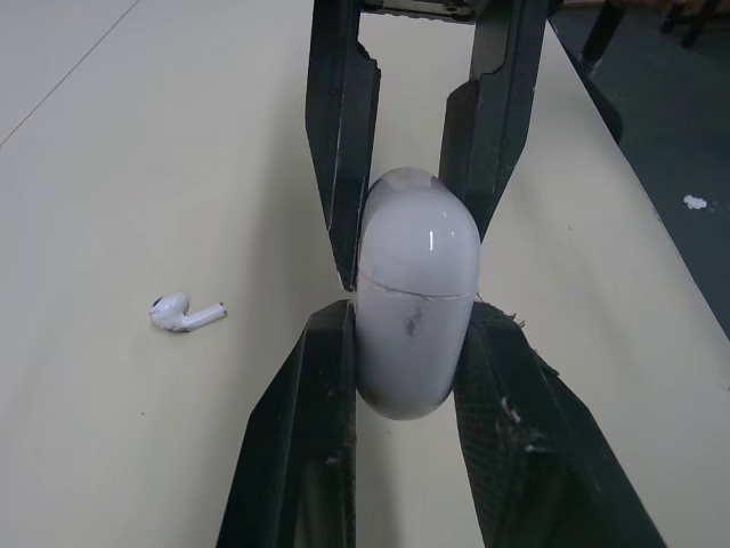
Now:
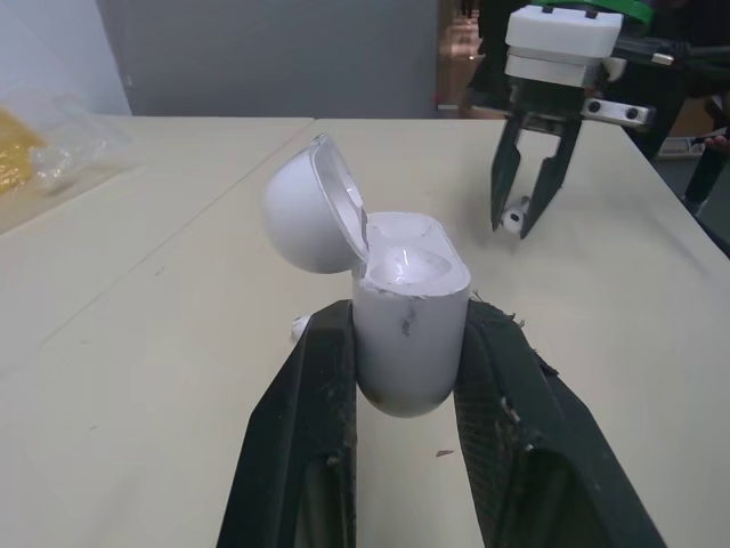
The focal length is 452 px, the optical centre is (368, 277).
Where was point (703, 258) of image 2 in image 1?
[602, 154]
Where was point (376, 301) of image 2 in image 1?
moved
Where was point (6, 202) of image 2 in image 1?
out of view
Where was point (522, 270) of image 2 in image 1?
hidden
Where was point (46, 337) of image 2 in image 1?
out of view
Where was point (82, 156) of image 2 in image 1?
out of view
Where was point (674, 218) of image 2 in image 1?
[576, 105]
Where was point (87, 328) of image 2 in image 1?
out of view
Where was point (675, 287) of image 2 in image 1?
[576, 192]
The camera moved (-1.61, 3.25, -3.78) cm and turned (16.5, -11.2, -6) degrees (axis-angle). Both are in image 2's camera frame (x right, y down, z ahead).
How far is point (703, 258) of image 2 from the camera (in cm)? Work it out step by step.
Match in image 1: (602, 154)
Lens distortion: small
Without the rotation = (602, 154) rotated by (-16.5, 11.2, 6) degrees = (725, 312)
Disparity in y = 312 - 258 = 54 px
Pixels from centre = 312 - 277 = 35 px
Depth = (focal length * move down - pixels from centre * move ahead) / disparity = (452 * 3.25 - 35 * (-3.78)) / 54 = (1469 - (-132.3)) / 54 = 1601.3 / 54 = 29.7 cm
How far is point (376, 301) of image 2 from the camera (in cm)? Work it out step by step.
Match in image 1: it moved, so can't triangulate
Depth: about 7.4 cm
